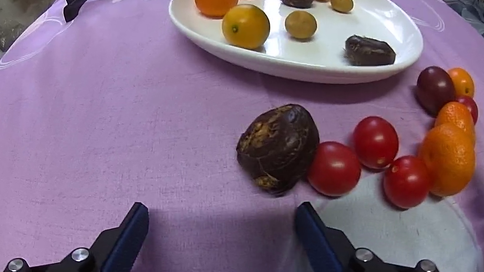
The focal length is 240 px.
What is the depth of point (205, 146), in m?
0.147
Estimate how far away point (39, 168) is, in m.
0.147
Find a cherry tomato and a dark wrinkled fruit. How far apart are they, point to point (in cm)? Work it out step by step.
Cherry tomato: pixel (335, 168), depth ≈ 10.8 cm
Dark wrinkled fruit: pixel (276, 149), depth ≈ 10.9 cm
Offset in the image plane ≈ 3.2 cm
Depth offset = 10.9 - 10.8 = 0.1 cm
Distance = √(offset in the image plane² + depth offset²) = √(3.2² + 0.1²) = 3.2 cm
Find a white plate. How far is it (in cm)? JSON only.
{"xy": [326, 49], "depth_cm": 18.5}
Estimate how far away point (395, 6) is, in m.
0.194
